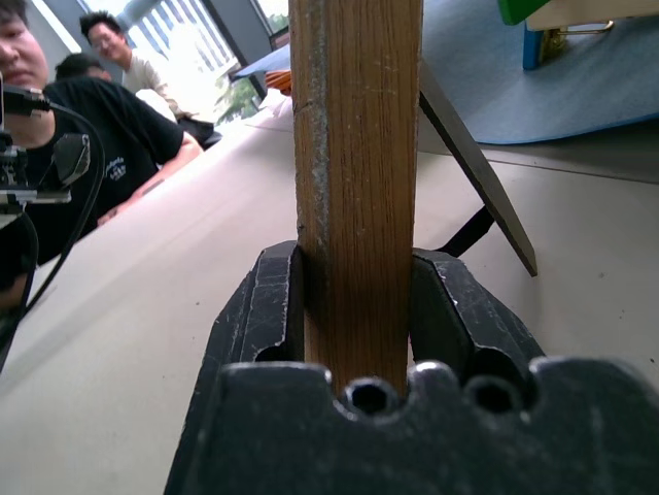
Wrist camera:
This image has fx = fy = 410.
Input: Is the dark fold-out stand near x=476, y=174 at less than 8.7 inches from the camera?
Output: Yes
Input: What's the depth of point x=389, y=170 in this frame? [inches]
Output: Approximately 4 inches
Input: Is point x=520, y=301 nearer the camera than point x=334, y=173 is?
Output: No
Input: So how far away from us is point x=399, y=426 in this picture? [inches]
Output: Approximately 2 inches
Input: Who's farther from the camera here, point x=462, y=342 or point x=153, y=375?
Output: Point x=153, y=375
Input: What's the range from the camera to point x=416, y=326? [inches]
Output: Approximately 4 inches
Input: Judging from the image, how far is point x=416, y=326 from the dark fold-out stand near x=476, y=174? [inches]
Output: Approximately 3 inches
